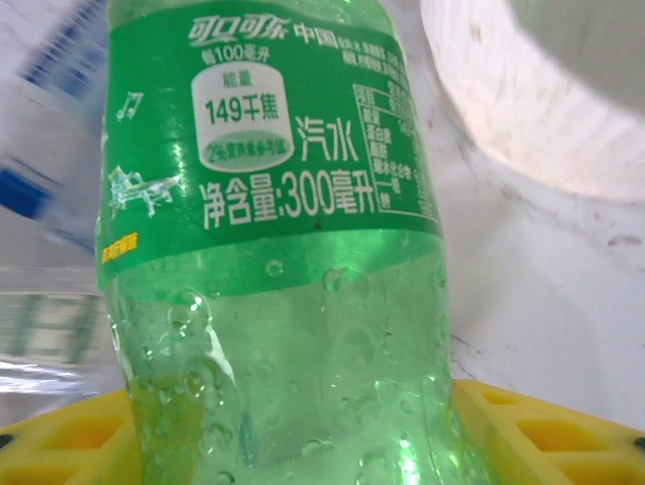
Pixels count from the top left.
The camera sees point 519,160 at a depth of 20.4 cm.
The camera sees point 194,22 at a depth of 6.7 cm.
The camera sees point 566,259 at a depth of 19.9 cm.
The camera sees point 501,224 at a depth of 20.9 cm.
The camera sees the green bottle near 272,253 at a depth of 6.2 cm.
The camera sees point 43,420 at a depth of 6.8 cm.
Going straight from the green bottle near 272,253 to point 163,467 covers 3.8 cm.
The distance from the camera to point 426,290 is 7.7 cm.
